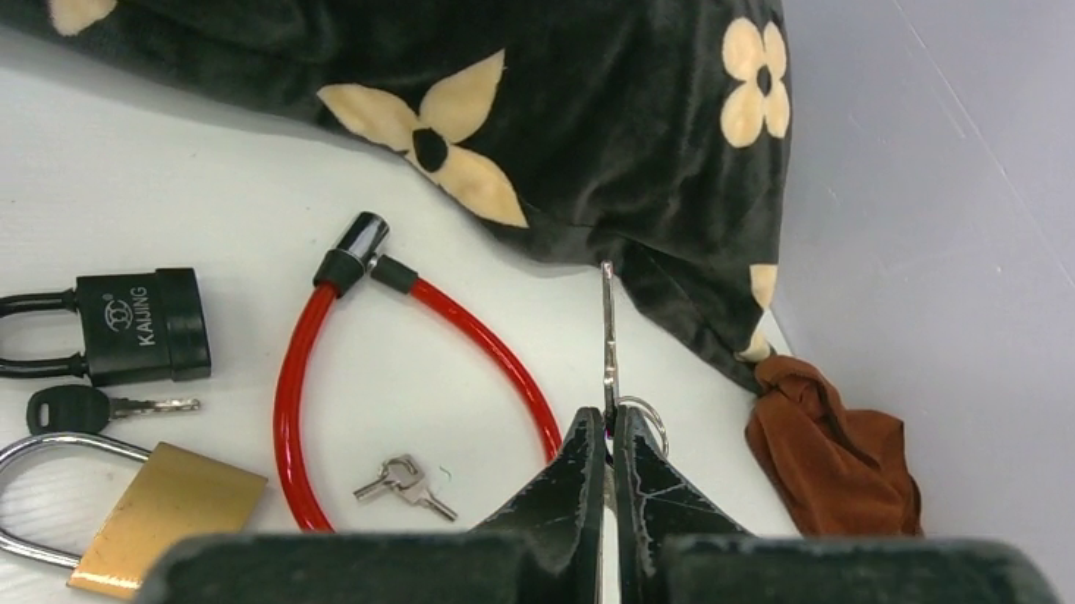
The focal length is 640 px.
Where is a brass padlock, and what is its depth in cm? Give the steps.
Position in the image: (192, 496)
Endpoints: (117, 596), (135, 448)
Span in pixels = √((135 - 117)² + (596 - 448)²) = 149 px
True span ≈ 6.6 cm
Distance = focal length × true span / span in pixels = 640 × 6.6 / 149 = 28.3 cm
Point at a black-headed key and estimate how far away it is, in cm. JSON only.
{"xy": [66, 408], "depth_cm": 28.4}
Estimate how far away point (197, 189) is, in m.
0.368
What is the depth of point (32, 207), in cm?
31.6
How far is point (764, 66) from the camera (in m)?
0.473
